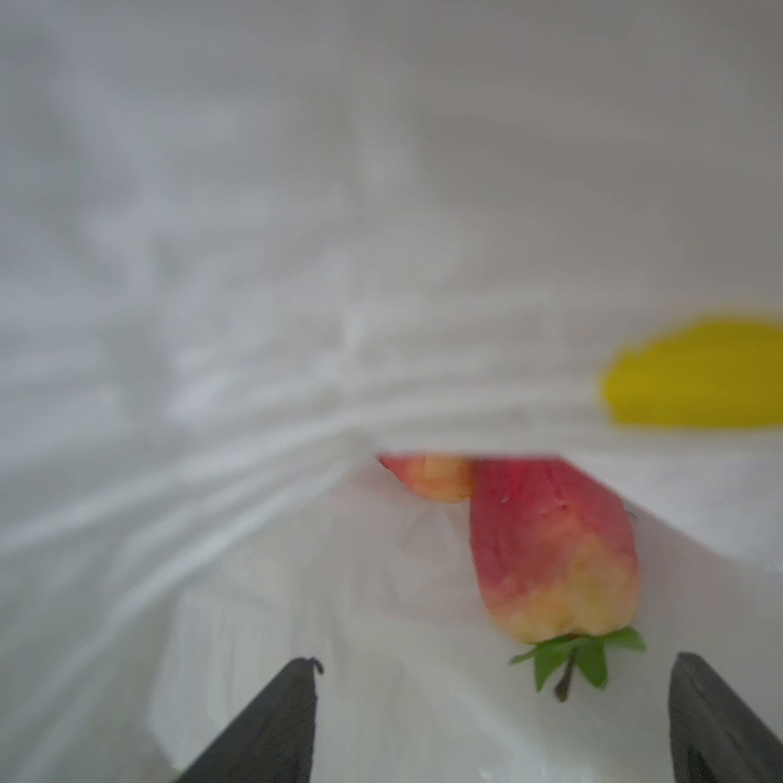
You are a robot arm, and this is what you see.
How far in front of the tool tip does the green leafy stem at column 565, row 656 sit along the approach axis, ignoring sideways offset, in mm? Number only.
48
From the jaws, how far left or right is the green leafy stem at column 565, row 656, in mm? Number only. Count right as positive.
+37
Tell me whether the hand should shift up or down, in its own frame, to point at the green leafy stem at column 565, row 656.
down
